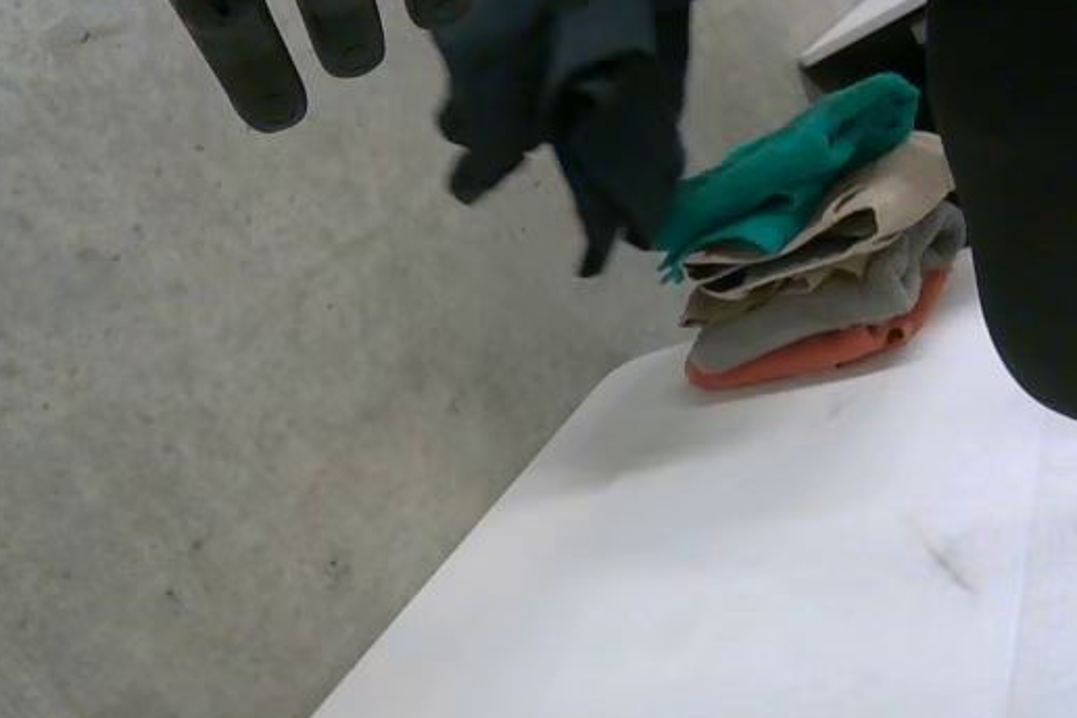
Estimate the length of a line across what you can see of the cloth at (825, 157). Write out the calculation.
Physical span: about 23.1 cm
Opposite edges: (666, 256), (917, 101)
Span in the image = sqrt((917 - 666)^2 + (256 - 101)^2) = 295 px
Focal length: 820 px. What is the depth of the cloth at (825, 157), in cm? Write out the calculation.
Depth = focal length * physical span / span in the image = 820 * 23.1 / 295 = 64.2 cm
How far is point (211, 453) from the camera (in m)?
0.665
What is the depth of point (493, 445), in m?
0.874
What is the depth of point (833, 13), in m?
1.978
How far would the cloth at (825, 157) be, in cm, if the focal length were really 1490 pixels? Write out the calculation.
Depth = focal length * physical span / span in the image = 1490 * 23.1 / 295 = 116.7 cm
